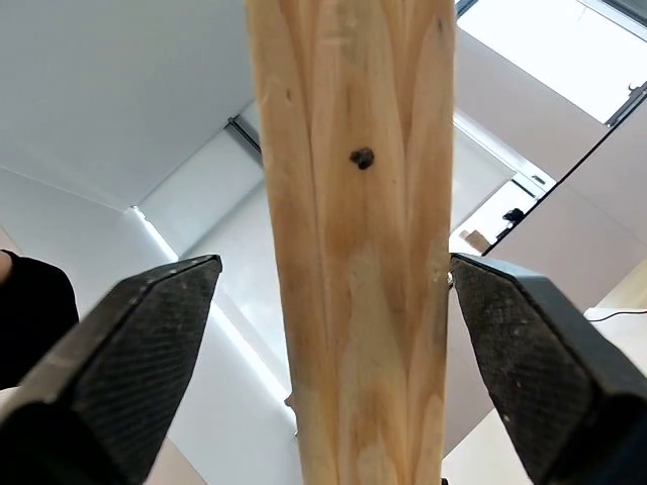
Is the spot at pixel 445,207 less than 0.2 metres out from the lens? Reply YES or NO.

YES.

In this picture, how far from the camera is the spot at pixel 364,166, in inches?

Maybe 3 inches.

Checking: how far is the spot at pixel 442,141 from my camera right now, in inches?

3 inches or so.

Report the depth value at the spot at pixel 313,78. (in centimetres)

The camera is 8 centimetres from the spot at pixel 313,78.

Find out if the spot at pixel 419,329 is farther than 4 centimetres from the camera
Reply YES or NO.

YES.

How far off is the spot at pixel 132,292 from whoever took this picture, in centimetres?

Maybe 7 centimetres.

